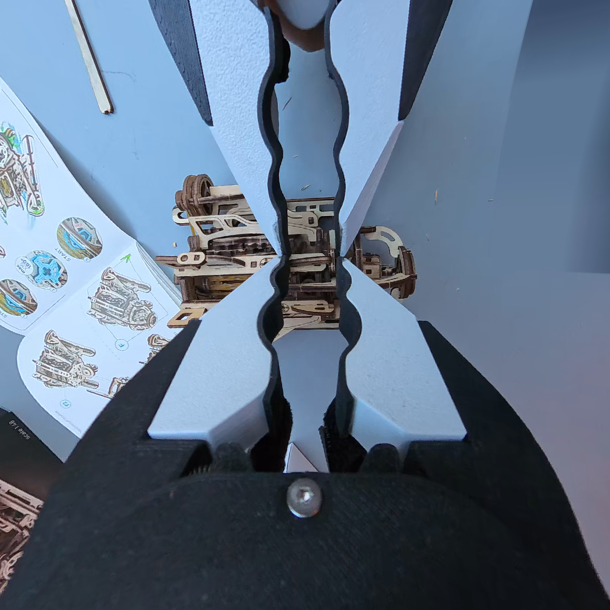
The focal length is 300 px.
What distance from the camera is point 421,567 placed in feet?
0.145

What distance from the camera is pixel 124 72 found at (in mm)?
204

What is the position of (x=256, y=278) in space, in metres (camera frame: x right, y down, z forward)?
(-0.018, -0.010, 0.116)

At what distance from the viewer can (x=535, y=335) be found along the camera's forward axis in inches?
8.95

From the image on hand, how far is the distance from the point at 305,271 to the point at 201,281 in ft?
0.205

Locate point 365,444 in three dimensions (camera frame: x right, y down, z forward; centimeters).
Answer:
(1.5, 3.4, 7.4)

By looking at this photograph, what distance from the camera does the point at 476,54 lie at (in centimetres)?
17.9

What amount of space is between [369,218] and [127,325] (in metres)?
0.206

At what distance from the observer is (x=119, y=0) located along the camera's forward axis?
0.628ft

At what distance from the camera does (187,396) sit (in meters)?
0.074

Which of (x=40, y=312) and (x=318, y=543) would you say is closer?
(x=318, y=543)

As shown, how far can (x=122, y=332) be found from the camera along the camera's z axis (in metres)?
0.246

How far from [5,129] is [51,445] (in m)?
0.279

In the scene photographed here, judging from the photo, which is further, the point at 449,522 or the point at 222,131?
the point at 222,131

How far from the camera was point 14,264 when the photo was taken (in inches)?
9.55

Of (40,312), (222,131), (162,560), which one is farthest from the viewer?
(40,312)

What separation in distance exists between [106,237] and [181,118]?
0.348 feet

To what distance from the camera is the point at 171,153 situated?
217mm

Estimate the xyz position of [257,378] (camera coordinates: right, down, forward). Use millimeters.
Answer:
(-12, 18, 77)

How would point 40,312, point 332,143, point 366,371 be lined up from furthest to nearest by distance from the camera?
point 40,312 > point 332,143 > point 366,371

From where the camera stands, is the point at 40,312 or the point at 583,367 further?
the point at 40,312

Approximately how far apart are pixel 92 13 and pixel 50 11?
1.17 inches

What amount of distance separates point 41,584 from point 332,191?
0.704 ft
